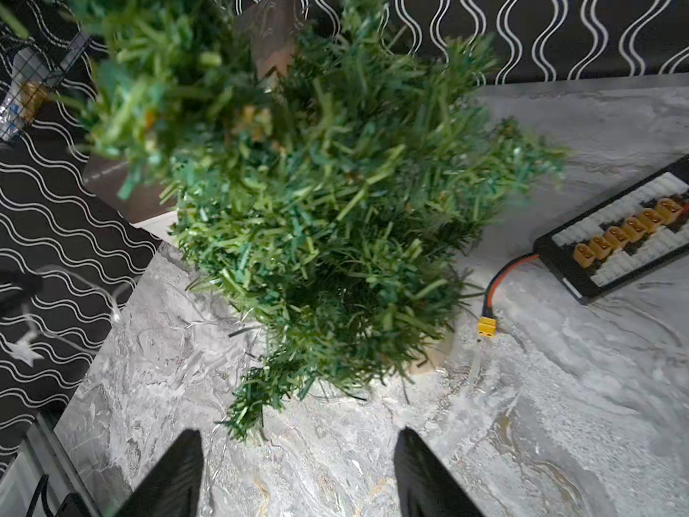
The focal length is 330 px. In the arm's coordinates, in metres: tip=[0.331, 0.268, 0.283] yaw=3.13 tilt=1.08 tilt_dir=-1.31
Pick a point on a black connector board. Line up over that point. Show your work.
Black connector board: pixel (686, 205)
Going straight down, the gripper lands at: (437, 471)
Error right in the picture ≈ 0.242 m
Error up in the picture ≈ 0.183 m
Picture right, in the arm's axes = (cos(yaw), sin(yaw)) = (cos(3.13), sin(3.13)) = (-1.000, 0.012)
Picture up, in the arm's axes = (-sin(yaw), cos(yaw)) = (-0.012, -1.000)
Move = error right · picture right + error up · picture up = 0.242 · (-1.000, 0.012) + 0.183 · (-0.012, -1.000) = (-0.244, -0.180) m
New position = tip + move = (0.331, 0.268) + (-0.244, -0.180) = (0.087, 0.088) m
Length of the move = √((-0.244)² + (-0.180)²) = 0.303 m
Lined up before moving (within 0.02 m)? 0.303 ≥ 0.02, so no
